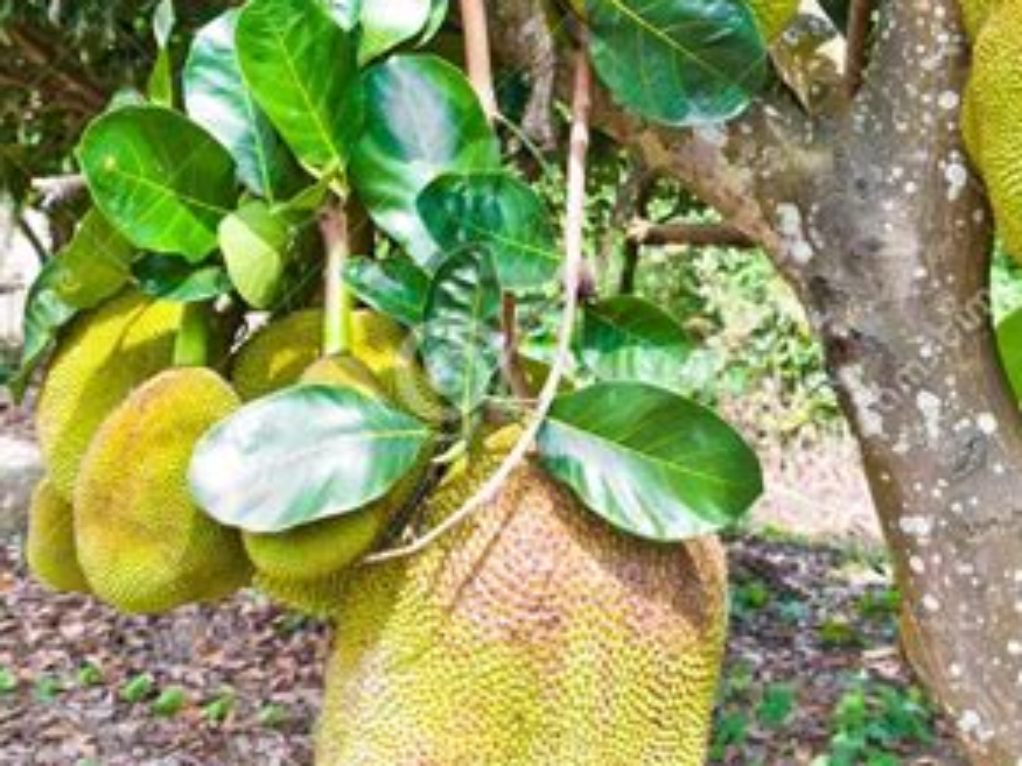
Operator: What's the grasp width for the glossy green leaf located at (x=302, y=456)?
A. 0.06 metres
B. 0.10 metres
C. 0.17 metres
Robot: B
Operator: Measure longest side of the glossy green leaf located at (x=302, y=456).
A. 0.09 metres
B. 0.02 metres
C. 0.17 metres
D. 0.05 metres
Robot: C
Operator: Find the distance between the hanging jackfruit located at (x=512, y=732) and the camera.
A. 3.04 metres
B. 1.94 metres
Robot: B
